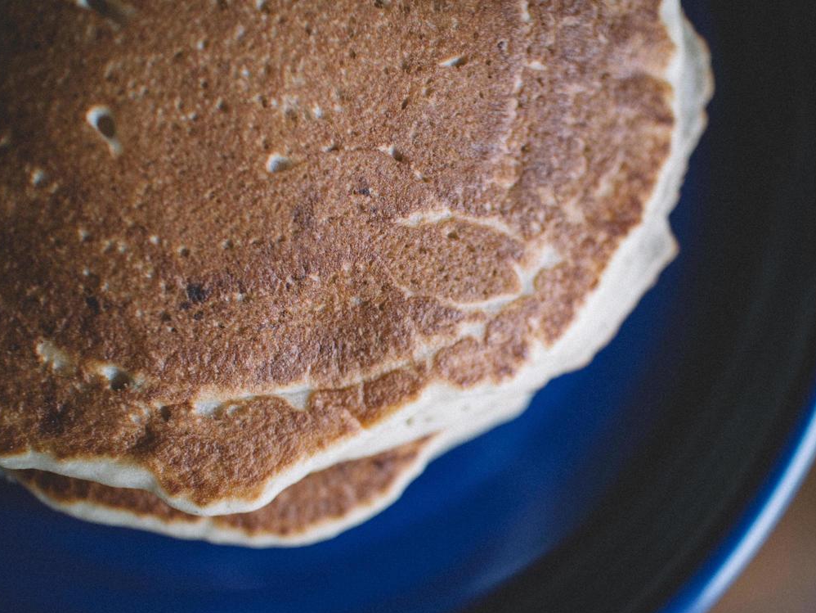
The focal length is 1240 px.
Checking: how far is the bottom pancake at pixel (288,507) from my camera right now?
18.1 centimetres

